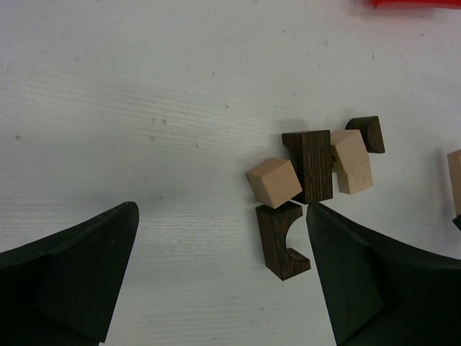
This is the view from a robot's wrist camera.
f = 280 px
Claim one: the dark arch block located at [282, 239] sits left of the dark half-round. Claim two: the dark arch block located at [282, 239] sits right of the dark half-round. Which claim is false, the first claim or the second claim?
The second claim
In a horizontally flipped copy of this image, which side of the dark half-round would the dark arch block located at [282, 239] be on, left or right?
Right
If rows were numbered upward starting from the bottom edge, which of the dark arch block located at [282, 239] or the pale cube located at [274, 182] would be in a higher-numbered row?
The pale cube
